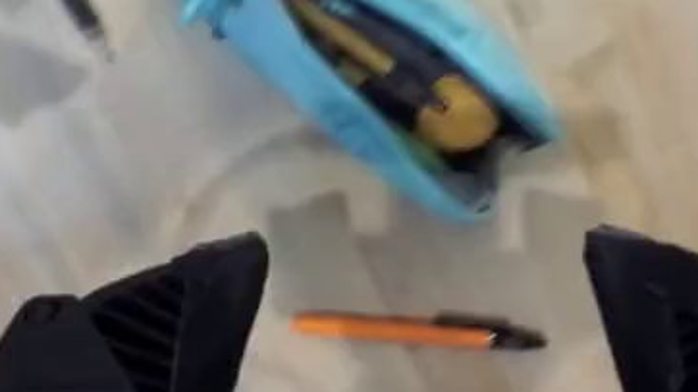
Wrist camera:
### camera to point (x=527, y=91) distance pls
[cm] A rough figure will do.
31

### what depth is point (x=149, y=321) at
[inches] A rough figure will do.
7

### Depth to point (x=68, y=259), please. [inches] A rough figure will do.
16

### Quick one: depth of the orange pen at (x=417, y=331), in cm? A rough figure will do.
40

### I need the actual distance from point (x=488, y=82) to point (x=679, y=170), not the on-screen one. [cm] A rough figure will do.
16

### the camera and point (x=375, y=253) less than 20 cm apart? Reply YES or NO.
NO

